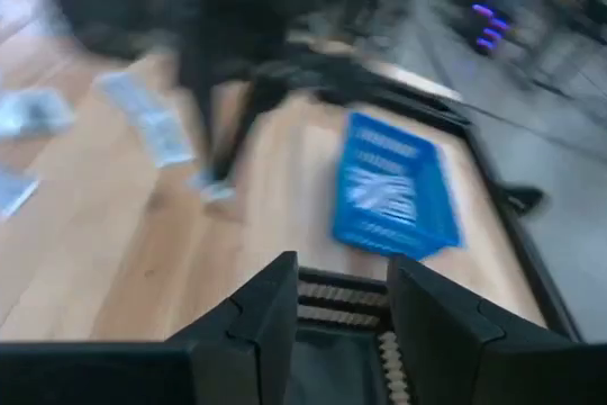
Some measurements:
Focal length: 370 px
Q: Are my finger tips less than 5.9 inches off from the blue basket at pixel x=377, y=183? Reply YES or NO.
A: NO
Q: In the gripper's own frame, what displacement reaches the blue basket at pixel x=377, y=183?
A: 2.6 inches to the right / 2.7 inches down / 11.8 inches forward
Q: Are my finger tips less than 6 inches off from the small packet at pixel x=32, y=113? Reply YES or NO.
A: NO
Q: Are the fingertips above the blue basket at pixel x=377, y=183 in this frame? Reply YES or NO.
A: NO
